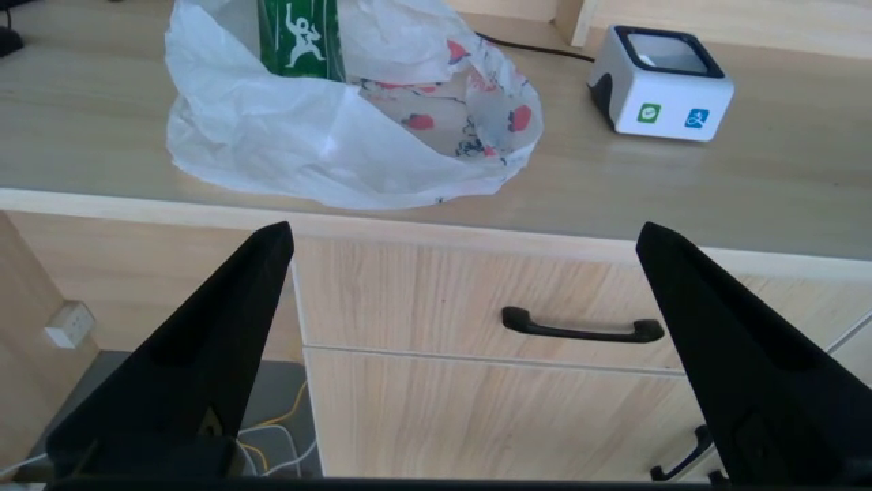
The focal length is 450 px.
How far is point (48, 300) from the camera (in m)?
0.976
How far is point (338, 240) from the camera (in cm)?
29.9
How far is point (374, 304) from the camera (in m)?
0.342
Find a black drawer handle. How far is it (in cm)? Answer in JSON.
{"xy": [583, 334], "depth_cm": 33.6}
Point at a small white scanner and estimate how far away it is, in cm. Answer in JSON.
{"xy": [660, 82], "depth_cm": 37.9}
